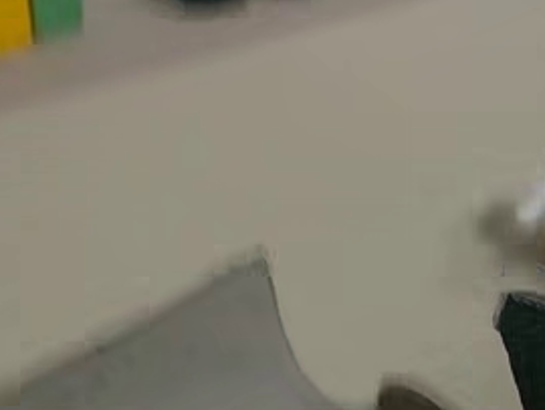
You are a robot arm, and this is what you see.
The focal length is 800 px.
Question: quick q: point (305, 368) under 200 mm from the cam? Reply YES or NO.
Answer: NO

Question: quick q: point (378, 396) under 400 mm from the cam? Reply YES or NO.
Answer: YES

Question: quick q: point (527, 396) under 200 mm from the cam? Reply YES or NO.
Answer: YES

